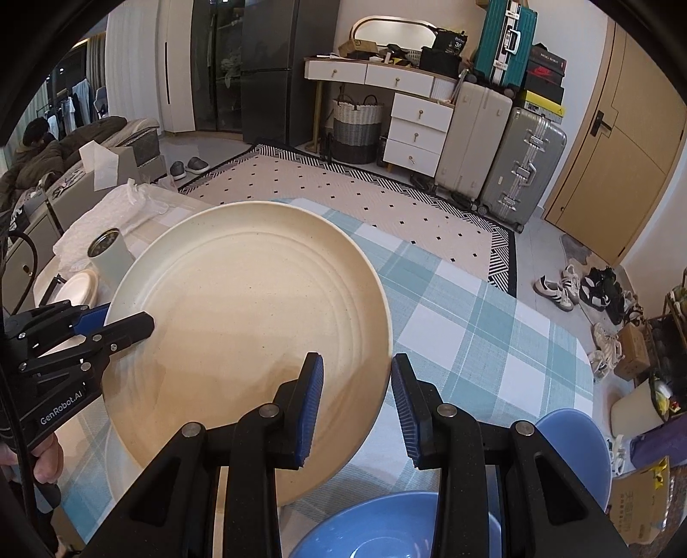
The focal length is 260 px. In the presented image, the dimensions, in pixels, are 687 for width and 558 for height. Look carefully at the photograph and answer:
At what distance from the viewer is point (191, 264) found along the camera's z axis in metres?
0.14

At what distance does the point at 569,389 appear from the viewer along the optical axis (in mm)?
322

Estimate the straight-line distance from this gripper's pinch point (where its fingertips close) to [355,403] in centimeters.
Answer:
1.9

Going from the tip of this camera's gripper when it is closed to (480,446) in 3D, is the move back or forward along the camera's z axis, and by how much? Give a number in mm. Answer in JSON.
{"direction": "back", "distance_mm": 73}

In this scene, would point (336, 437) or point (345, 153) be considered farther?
point (345, 153)

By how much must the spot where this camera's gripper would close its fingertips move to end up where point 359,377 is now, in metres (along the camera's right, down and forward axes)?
(0.000, 0.002, -0.007)

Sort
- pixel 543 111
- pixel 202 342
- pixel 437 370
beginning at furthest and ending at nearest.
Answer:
pixel 543 111 > pixel 437 370 > pixel 202 342

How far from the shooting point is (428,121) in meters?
1.39

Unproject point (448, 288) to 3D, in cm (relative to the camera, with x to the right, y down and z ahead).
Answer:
(15.6, -1.4, 42.6)

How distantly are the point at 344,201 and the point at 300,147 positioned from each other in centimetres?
99.7

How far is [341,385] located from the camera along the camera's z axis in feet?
0.41

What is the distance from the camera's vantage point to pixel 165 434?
9.8 cm

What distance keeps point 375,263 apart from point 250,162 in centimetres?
187.8

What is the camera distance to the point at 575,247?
1.72 m

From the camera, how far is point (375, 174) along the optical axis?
1802mm

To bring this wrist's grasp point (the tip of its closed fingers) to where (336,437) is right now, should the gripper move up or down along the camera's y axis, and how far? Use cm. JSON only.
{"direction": "down", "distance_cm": 2.8}

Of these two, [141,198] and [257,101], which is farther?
[257,101]

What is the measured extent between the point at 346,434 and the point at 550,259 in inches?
78.24

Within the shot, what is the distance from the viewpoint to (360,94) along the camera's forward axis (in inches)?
63.35

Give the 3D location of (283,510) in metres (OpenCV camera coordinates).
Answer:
(-0.076, 0.225, 0.202)

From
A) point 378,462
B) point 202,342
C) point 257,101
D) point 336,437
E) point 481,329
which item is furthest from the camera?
point 257,101

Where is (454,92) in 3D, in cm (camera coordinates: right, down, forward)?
(62.4, -130.1, 120.3)

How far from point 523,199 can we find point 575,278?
0.64 m

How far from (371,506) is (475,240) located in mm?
1557

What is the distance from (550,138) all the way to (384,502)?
1852 mm

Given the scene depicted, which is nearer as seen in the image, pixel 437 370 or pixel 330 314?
pixel 330 314

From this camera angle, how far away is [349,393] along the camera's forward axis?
4.72 inches
